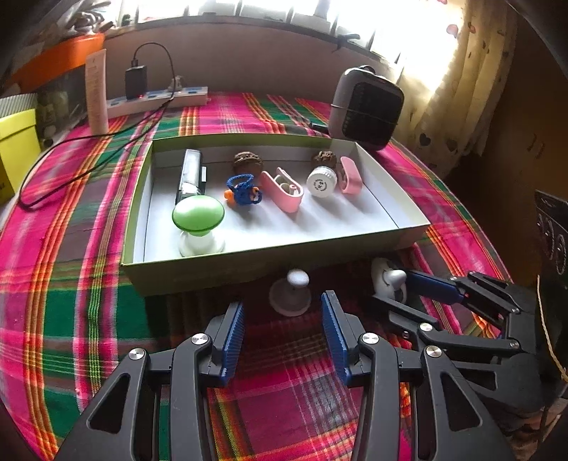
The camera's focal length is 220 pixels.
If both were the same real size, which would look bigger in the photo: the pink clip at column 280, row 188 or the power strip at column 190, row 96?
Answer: the pink clip
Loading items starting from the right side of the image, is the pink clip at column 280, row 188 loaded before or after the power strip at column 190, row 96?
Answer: before
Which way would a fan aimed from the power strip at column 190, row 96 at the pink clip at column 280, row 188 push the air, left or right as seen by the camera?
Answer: right
